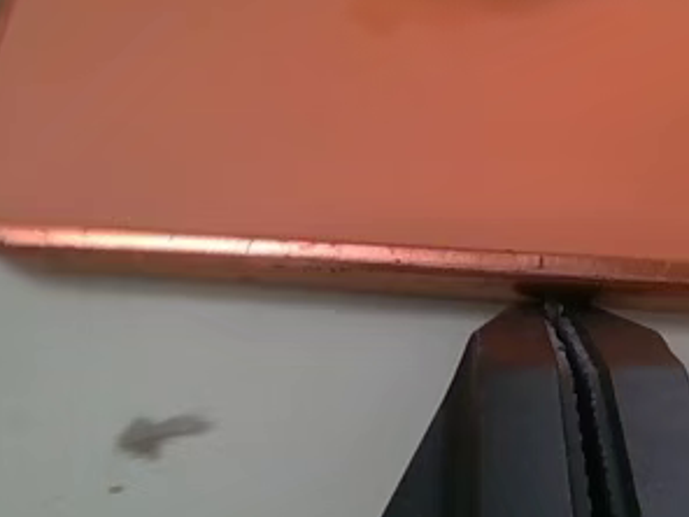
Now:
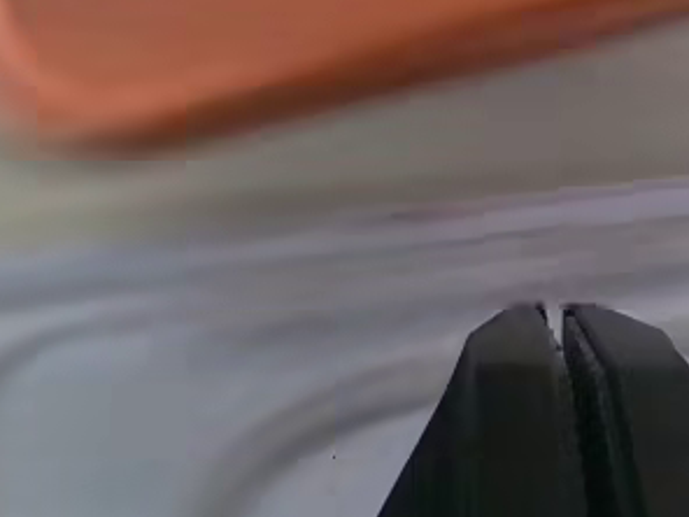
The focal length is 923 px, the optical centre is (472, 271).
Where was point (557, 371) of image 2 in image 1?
on the gripper
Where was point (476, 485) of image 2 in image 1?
on the gripper
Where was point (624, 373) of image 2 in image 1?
on the gripper
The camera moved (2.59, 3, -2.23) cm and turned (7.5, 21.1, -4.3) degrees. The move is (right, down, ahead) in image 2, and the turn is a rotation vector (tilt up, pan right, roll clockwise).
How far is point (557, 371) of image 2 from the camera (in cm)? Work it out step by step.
In image 1: it moves with the camera, so can't triangulate
Depth by eye ≈ 7.9 cm
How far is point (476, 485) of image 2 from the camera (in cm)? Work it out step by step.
In image 1: it moves with the camera, so can't triangulate
Depth by eye ≈ 6.6 cm
